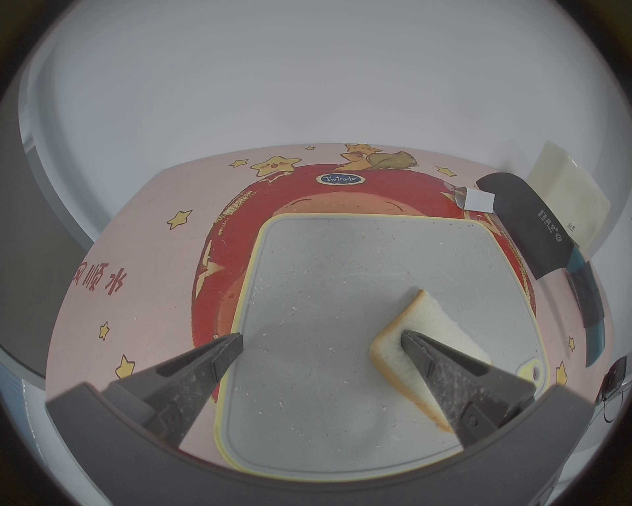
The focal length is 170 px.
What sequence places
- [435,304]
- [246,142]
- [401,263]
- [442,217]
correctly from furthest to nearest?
[246,142] → [442,217] → [401,263] → [435,304]

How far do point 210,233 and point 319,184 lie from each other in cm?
14.2

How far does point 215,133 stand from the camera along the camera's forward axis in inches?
11.82

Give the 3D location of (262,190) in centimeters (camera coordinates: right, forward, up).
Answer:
(-7.3, 21.6, 8.0)

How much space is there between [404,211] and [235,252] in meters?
0.178

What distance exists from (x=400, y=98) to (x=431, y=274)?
1.160 ft

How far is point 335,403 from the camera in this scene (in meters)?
0.075

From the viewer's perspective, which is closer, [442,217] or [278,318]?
[278,318]

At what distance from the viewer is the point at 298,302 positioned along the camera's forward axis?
0.115m

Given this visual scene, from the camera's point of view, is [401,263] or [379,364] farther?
[401,263]

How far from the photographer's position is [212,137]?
12.03 inches

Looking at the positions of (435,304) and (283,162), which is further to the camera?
(283,162)

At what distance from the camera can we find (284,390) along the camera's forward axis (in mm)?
80

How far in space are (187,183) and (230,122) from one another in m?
0.158

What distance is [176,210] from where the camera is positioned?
203mm

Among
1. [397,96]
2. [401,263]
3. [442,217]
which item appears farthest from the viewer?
[397,96]

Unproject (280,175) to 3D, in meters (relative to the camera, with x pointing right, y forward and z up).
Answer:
(-0.056, 0.243, 0.113)

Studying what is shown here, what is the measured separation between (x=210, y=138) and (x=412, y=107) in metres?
0.433

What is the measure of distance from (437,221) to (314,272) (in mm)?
143

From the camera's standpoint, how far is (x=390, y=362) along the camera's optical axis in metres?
0.079

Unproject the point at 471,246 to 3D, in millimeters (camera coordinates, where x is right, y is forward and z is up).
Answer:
(152, 140, 5)

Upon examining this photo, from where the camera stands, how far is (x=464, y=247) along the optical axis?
0.140m

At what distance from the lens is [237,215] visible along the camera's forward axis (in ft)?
0.602
